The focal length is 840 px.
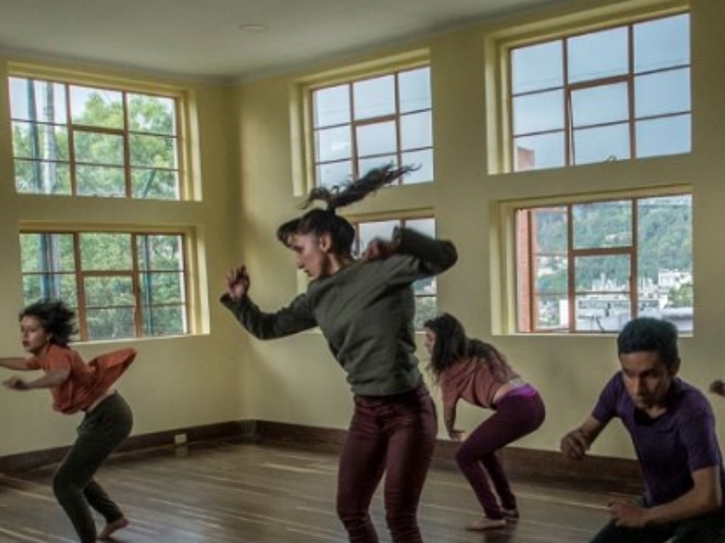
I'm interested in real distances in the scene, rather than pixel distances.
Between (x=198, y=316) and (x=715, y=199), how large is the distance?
12.6 feet

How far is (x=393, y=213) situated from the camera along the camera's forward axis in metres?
5.58

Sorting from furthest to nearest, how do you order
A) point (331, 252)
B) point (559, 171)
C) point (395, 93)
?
point (395, 93) > point (559, 171) > point (331, 252)

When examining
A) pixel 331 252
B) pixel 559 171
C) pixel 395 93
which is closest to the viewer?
pixel 331 252

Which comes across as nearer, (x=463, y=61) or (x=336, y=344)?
(x=336, y=344)

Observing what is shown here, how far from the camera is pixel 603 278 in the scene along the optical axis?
15.2 ft

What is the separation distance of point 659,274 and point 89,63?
3931mm

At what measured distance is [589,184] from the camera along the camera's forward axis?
453 centimetres

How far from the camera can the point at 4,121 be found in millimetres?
5549

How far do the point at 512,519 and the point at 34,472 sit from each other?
3149mm

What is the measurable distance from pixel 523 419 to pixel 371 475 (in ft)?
3.76

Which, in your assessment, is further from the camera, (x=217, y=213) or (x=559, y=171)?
(x=217, y=213)

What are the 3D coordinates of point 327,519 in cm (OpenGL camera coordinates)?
(-14, -118, -407)

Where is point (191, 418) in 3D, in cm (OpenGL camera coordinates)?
(-119, -105, -625)

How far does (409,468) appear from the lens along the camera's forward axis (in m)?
2.47

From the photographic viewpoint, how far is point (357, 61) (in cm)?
558

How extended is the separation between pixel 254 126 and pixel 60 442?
2510 mm

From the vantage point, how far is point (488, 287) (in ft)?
16.3

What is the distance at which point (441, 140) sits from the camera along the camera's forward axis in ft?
16.9

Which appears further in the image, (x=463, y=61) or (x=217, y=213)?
(x=217, y=213)

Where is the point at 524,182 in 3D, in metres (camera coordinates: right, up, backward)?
(0.96, 0.52, -4.79)

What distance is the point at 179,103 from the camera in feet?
20.9

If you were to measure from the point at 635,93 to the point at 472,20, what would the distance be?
1063mm
